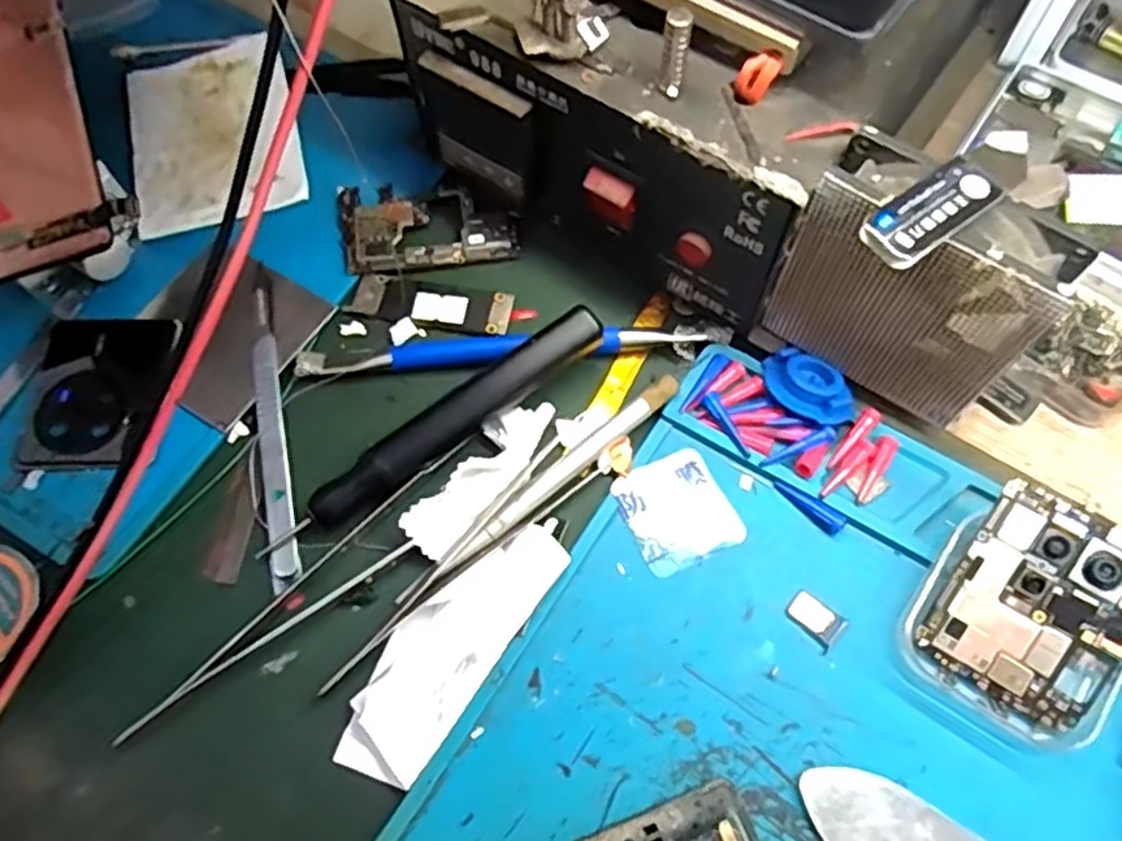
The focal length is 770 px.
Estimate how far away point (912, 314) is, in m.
0.25
